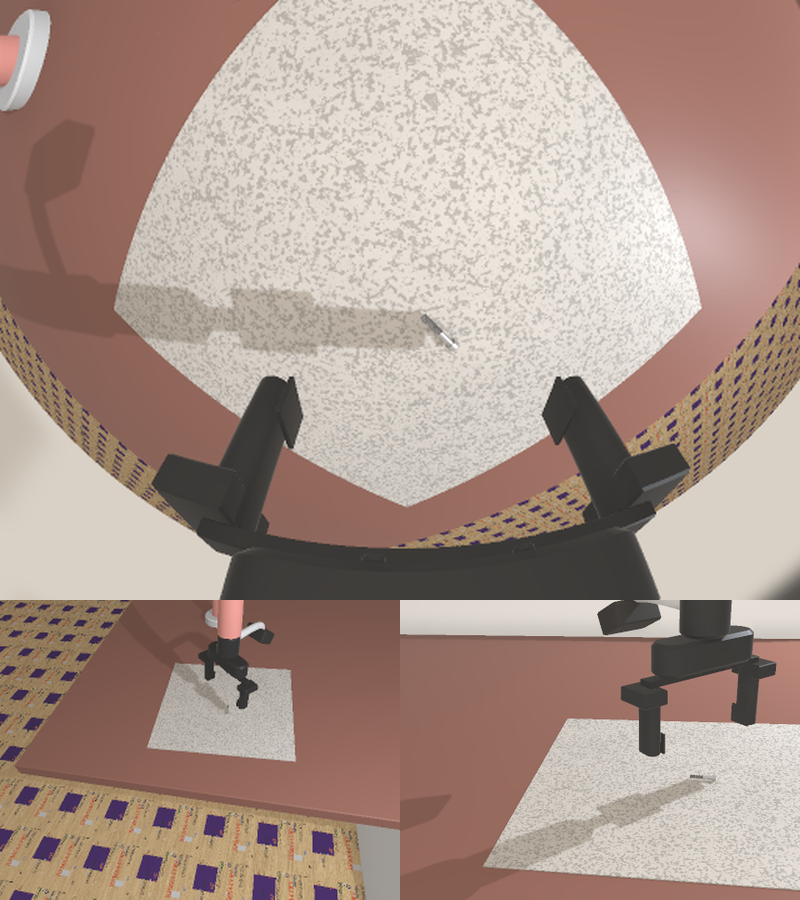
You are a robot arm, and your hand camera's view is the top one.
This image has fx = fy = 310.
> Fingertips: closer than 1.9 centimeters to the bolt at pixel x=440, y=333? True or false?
false
